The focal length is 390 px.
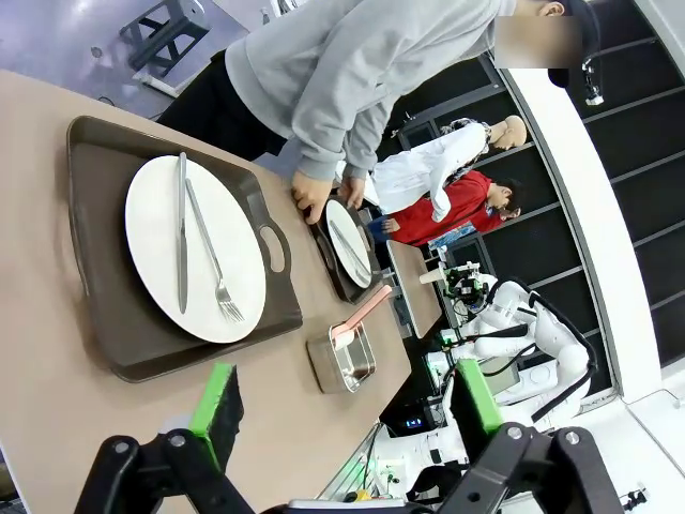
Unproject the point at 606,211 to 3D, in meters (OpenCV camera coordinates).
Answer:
(2.892, -0.561, 3.538)

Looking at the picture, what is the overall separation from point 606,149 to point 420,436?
13.313 feet

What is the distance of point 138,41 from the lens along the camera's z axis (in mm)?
1583

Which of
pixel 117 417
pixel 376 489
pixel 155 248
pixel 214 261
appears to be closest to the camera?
pixel 117 417

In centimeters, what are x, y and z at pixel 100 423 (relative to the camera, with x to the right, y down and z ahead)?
(-21.4, 14.3, 27.9)

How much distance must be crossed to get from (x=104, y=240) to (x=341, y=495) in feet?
2.665

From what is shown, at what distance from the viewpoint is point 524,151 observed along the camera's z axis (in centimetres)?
398.6

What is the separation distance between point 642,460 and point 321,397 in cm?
349.3

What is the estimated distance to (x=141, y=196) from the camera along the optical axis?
0.404 m

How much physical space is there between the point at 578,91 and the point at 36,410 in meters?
4.920

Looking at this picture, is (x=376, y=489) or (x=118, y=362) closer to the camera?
(x=118, y=362)

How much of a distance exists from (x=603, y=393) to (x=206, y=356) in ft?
16.439

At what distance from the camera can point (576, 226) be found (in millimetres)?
3747

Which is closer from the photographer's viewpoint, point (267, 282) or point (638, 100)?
point (267, 282)

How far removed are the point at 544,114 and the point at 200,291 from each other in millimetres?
4437

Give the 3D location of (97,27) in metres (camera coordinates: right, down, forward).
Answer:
(-1.167, -1.130, 1.357)

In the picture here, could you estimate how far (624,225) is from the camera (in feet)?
11.385

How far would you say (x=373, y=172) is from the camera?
2.058 metres

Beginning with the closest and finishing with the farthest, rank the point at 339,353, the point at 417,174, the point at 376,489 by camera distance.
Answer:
the point at 339,353, the point at 376,489, the point at 417,174

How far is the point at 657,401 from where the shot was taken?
305.7 cm

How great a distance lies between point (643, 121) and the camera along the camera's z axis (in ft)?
10.796

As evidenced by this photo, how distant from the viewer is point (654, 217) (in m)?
3.323

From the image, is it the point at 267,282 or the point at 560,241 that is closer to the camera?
the point at 267,282
